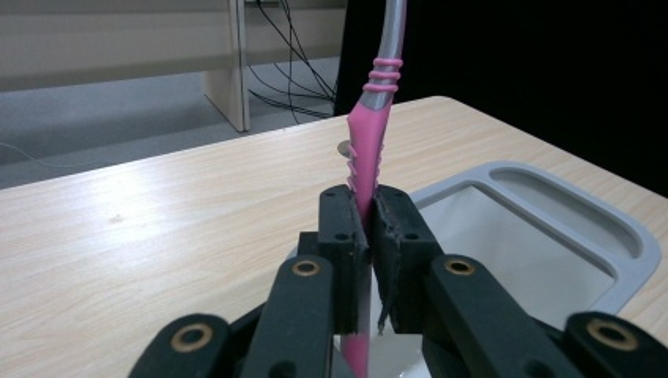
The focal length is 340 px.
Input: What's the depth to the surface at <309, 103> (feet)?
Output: The distance from the camera to the surface at <309, 103> comes out to 6.8 feet.
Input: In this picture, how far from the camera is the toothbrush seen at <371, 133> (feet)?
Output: Measured from the camera, the toothbrush seen at <371, 133> is 0.3 feet away.
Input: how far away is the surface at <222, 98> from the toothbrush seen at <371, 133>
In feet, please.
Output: The straight-line distance between the toothbrush seen at <371, 133> and the surface at <222, 98> is 6.3 feet.
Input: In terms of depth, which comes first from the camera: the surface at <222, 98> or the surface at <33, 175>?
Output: Of the surface at <222, 98> and the surface at <33, 175>, nearest the camera position is the surface at <33, 175>.
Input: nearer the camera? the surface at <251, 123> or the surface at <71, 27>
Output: Between the surface at <71, 27> and the surface at <251, 123>, the nearer to the camera turns out to be the surface at <71, 27>.
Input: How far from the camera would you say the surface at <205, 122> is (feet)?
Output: Relative to the camera, the surface at <205, 122> sits at a depth of 6.0 feet.
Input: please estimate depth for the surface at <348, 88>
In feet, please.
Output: The distance between the lens and the surface at <348, 88> is 5.6 feet.
